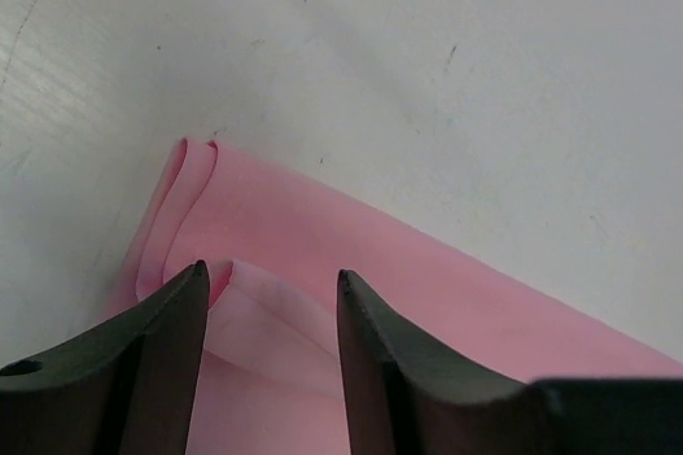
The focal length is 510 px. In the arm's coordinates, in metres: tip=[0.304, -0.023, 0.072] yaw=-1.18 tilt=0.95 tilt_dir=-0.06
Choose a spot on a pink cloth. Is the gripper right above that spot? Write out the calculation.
Pink cloth: at (275, 233)
Where the gripper would land: (198, 254)
Offset right in the picture ≈ 0.034 m
Offset up in the picture ≈ 0.007 m
Picture right, in the arm's axes = (cos(yaw), sin(yaw)) = (cos(-1.18), sin(-1.18)) = (0.381, -0.925)
Picture up, in the arm's axes = (-sin(yaw), cos(yaw)) = (0.925, 0.381)
Move = offset right · picture right + offset up · picture up = 0.034 · (0.381, -0.925) + 0.007 · (0.925, 0.381) = (0.019, -0.029) m
Goal = tip + move = (0.304, -0.023) + (0.019, -0.029) = (0.323, -0.052) m
Distance to move = √(0.019² + (-0.029)²) = 0.035 m
Lined up (within 0.02 m)? 0.035 ≥ 0.02, so no
